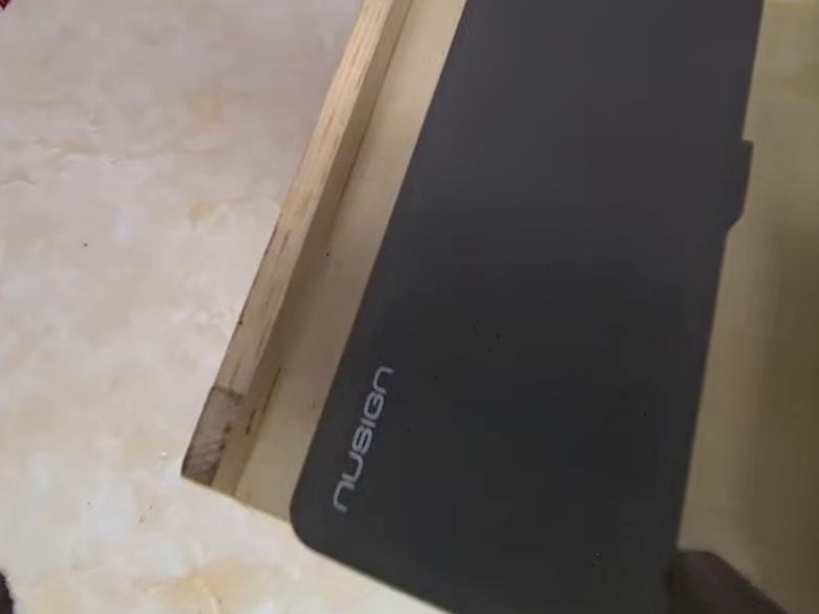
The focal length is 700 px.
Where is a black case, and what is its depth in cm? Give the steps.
Position in the image: (502, 444)
Opposite edges: (397, 201), (720, 261)
Apparent size = √((720 - 397)² + (261 - 201)²) = 329 px
True size ≈ 6.8 cm
Depth = focal length · true size / apparent size = 700 · 6.8 / 329 = 14.5 cm
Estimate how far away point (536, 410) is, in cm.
13.8
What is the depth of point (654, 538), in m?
0.126
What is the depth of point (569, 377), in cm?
13.9
